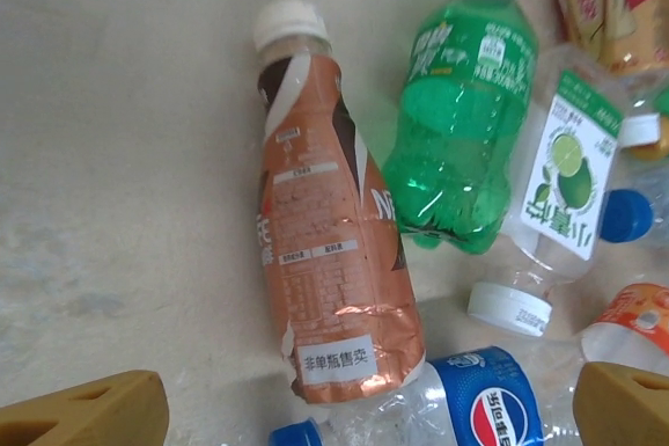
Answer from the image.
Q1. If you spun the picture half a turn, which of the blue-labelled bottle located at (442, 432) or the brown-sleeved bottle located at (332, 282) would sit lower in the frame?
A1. the brown-sleeved bottle

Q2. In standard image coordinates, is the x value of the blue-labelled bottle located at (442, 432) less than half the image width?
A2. no

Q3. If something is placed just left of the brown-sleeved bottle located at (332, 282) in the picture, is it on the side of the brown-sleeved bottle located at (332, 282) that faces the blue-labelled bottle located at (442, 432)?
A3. no

